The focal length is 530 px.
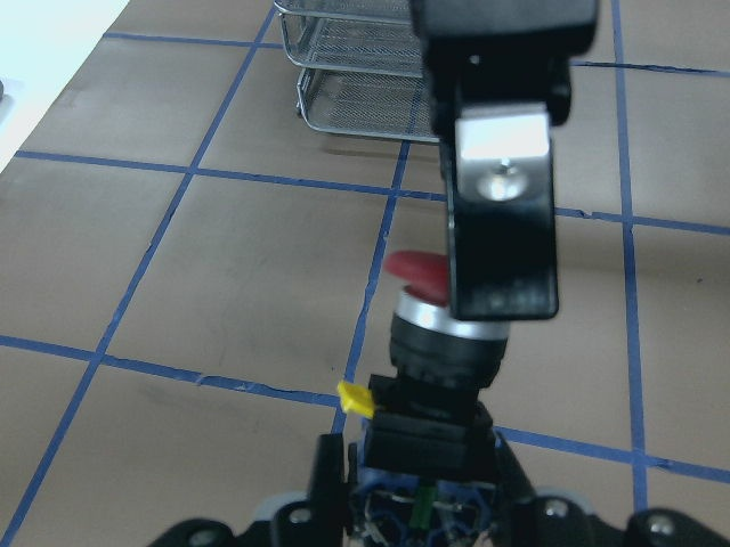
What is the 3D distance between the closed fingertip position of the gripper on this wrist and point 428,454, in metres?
0.036

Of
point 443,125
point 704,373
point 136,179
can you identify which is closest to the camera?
point 443,125

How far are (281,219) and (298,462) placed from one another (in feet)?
0.838

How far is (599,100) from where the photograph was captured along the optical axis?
0.625 m

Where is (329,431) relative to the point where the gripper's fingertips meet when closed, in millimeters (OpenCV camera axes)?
(-47, 78, 292)

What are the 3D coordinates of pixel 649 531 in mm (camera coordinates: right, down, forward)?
(54, 50, 102)

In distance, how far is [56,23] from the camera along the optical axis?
0.799 metres

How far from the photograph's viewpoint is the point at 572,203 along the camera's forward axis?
1.805 ft

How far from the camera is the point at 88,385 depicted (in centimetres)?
48.2

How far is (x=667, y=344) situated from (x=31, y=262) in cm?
63.5

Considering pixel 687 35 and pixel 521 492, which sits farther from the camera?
pixel 687 35

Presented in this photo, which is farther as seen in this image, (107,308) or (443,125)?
(107,308)

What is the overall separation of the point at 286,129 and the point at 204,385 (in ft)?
1.070

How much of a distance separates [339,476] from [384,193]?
0.465 meters

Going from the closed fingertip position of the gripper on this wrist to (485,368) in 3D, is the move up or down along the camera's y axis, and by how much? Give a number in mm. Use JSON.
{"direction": "up", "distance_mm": 35}

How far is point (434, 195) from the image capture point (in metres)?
0.569

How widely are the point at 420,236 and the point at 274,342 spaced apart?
0.181m

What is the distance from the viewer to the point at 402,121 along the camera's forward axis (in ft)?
2.050

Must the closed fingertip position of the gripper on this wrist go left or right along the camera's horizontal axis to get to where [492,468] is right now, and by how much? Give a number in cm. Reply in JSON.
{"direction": "right", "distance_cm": 1.9}

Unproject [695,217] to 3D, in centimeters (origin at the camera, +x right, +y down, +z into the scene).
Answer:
(32.7, -5.6, 53.0)

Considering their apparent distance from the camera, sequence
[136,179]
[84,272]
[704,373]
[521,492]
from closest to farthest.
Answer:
[521,492]
[704,373]
[84,272]
[136,179]

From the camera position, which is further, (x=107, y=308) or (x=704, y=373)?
(x=107, y=308)

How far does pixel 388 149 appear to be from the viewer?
61.0cm

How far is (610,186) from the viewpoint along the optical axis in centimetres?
55.8

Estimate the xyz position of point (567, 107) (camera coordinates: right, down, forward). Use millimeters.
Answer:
(47, -39, 125)

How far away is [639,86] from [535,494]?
0.649m

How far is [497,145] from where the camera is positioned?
0.117 meters
